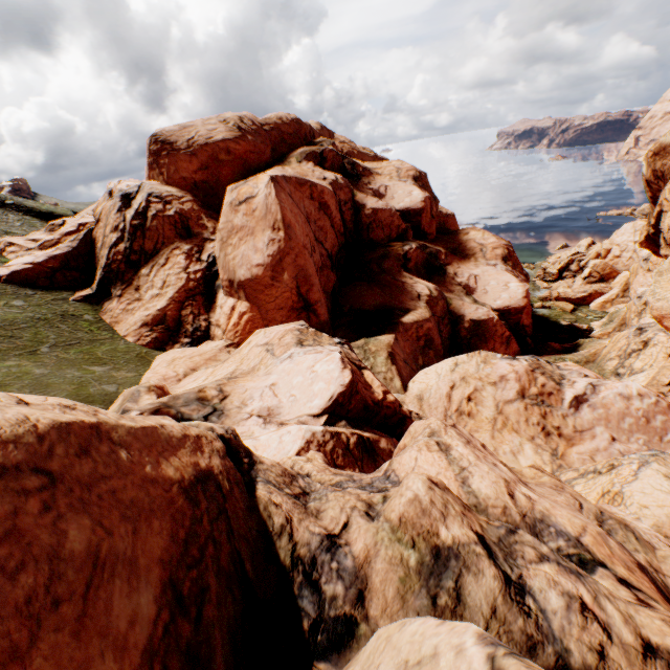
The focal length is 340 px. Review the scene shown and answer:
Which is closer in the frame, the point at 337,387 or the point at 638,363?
the point at 337,387

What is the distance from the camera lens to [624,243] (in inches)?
2074

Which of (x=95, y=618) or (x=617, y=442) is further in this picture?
(x=617, y=442)

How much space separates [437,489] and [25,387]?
2444 cm

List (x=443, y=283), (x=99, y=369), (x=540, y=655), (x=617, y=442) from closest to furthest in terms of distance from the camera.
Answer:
(x=540, y=655) < (x=617, y=442) < (x=99, y=369) < (x=443, y=283)

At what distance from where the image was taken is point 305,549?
3.07m

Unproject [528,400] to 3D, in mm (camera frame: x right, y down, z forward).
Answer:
(9720, 3293, 16859)

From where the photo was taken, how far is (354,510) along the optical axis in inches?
137

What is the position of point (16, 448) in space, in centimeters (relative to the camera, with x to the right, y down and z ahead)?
(-164, 59, 173)

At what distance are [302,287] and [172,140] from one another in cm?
2237

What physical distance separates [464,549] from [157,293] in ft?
107

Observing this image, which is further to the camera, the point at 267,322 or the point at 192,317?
the point at 192,317

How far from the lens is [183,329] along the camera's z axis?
95.8ft

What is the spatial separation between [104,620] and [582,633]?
3.14 meters

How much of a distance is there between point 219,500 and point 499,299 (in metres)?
36.7

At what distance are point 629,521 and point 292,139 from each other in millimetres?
45798

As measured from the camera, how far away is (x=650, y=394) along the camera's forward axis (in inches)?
643

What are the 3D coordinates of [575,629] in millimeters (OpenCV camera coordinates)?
(1757, 2155, 2449)

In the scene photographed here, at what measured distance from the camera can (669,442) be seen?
15570 millimetres

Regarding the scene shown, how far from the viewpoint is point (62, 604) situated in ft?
5.09

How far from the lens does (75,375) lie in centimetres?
2191

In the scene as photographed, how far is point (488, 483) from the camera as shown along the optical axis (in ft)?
13.6

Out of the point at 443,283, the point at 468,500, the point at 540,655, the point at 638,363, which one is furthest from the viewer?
the point at 443,283
